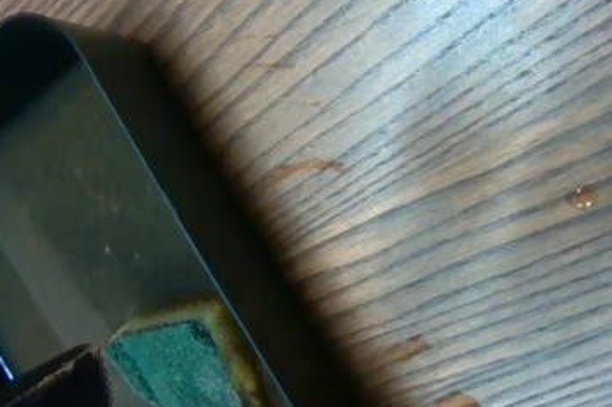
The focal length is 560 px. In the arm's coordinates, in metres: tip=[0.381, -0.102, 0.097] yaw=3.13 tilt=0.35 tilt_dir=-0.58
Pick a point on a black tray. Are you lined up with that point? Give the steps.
Black tray: pixel (155, 124)
Where the gripper would land: (464, 204)
Gap right in the image: about -0.108 m
Gap up in the image: about 0.026 m
Image right, in the arm's axes = (cos(yaw), sin(yaw)) = (cos(3.13), sin(3.13)) = (-1.000, 0.012)
Image up, in the arm's axes = (-sin(yaw), cos(yaw)) = (-0.012, -1.000)
Move = gap right * image right + gap up * image up = -0.108 * (-1.000, 0.012) + 0.026 * (-0.012, -1.000) = (0.108, -0.027) m
New position = tip + move = (0.381, -0.102) + (0.108, -0.027) = (0.489, -0.129) m
Distance to move = sqrt(0.108^2 + (-0.027)^2) = 0.111 m
Lined up (within 0.02 m)? 0.111 >= 0.02, so no
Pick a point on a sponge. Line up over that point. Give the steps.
Sponge: pixel (181, 380)
Where the gripper would land: (464, 204)
Gap right in the image: about -0.103 m
Gap up in the image: about -0.074 m
Image right, in the arm's axes = (cos(yaw), sin(yaw)) = (cos(3.13), sin(3.13)) = (-1.000, 0.012)
Image up, in the arm's axes = (-sin(yaw), cos(yaw)) = (-0.012, -1.000)
Move = gap right * image right + gap up * image up = -0.103 * (-1.000, 0.012) + (-0.074) * (-0.012, -1.000) = (0.104, 0.073) m
New position = tip + move = (0.381, -0.102) + (0.104, 0.073) = (0.485, -0.029) m
Distance to move = sqrt(0.104^2 + 0.073^2) = 0.127 m
Lined up before the move (within 0.02 m)? 0.127 >= 0.02, so no
